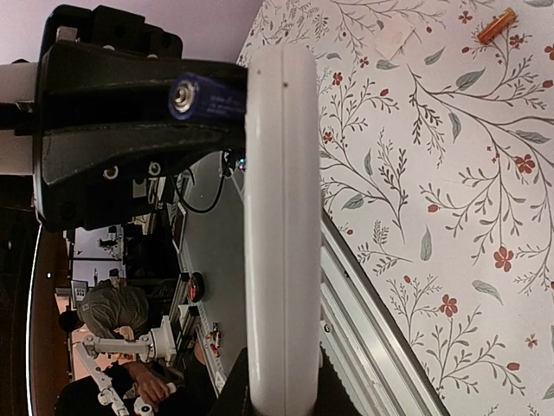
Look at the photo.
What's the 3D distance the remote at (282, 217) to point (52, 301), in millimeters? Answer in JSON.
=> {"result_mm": 4649}
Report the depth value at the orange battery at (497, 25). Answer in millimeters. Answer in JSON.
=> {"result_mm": 166}
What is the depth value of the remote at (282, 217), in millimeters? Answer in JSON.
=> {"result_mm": 59}
